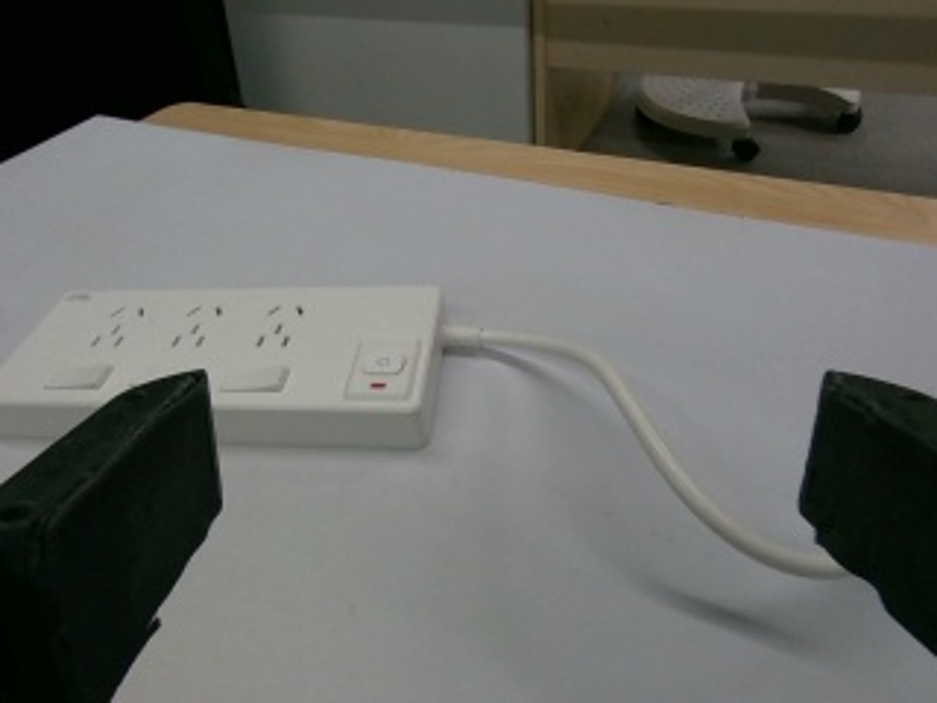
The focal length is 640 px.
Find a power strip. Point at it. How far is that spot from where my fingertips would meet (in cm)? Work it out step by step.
Where the fingertips would meet: at (500, 388), depth ≈ 11.2 cm
Power strip: at (226, 358), depth ≈ 29.7 cm
Ahead = object depth - fingertip depth = 29.7 - 11.2 = 18.5 cm
Right of the fingertips ≈ -11.3 cm
Down from the fingertips ≈ -0.3 cm
Distance = √(ahead² + right² + down²) = √(18.5² + (-11.3)² + (-0.3)²) = 21.7 cm
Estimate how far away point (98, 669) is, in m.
0.064
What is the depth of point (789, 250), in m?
0.359
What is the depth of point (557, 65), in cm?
145.2
